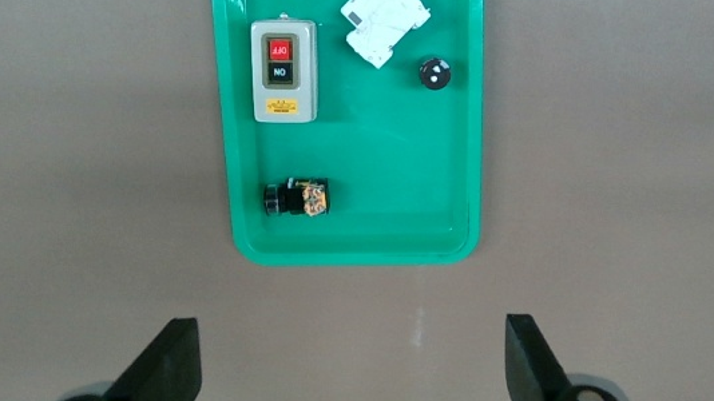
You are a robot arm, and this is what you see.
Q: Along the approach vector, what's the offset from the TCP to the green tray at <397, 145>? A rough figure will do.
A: approximately 16 in
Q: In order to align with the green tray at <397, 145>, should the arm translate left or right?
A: right
